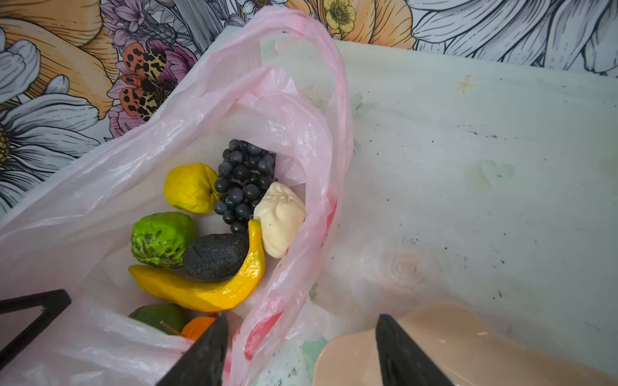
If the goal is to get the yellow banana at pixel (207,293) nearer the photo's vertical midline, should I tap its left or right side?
left
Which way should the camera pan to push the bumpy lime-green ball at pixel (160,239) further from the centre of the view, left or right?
right
